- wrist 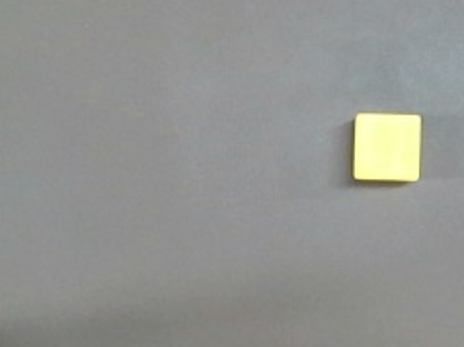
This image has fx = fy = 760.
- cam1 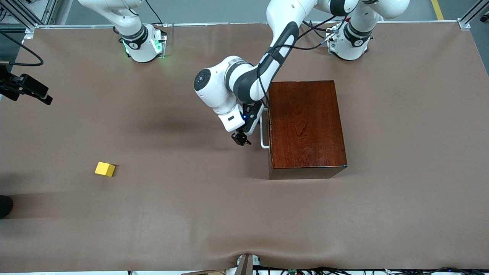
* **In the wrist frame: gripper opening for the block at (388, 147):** 54 millimetres
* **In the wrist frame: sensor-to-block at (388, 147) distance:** 581 millimetres
